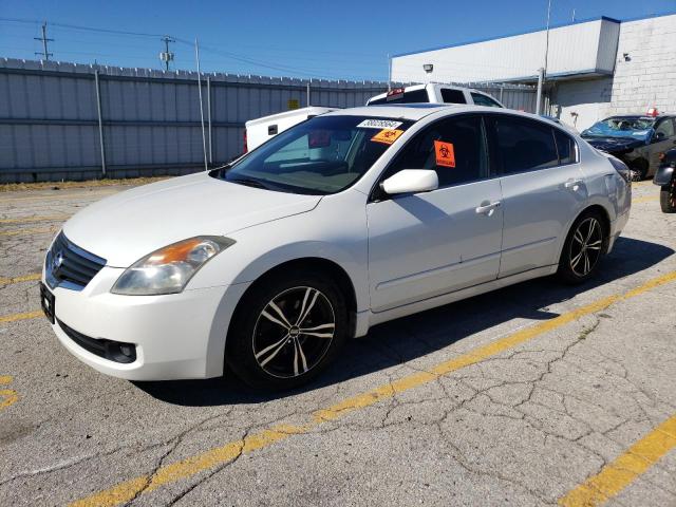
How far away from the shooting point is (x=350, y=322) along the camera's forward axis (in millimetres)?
3414

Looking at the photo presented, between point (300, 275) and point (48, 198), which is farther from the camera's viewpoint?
point (48, 198)

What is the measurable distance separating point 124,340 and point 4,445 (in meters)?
0.73

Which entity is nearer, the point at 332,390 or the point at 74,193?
the point at 332,390

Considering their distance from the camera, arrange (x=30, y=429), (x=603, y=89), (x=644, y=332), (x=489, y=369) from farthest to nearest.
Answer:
(x=603, y=89) > (x=644, y=332) > (x=489, y=369) > (x=30, y=429)

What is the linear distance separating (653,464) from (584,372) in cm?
92

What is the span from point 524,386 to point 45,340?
315 cm

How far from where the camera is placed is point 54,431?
277 centimetres

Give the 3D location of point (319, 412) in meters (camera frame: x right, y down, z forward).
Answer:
(-0.10, 0.85, 2.98)

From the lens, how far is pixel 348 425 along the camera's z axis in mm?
2861

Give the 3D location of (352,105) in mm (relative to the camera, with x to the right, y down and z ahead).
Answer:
(440, -4578, 17234)

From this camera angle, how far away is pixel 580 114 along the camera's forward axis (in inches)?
974

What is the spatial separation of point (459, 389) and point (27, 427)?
90.9 inches

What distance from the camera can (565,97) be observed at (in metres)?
25.4

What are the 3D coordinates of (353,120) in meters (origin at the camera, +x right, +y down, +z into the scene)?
(0.11, -0.98, 4.14)

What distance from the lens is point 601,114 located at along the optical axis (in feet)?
78.3

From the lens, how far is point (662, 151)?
13.1 meters

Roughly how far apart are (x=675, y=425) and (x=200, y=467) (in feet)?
7.89

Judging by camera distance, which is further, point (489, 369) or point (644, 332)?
point (644, 332)

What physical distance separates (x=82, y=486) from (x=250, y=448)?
730mm

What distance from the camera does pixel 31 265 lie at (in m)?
5.62

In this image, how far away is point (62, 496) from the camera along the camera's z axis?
231 centimetres

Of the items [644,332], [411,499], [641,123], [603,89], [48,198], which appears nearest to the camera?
[411,499]
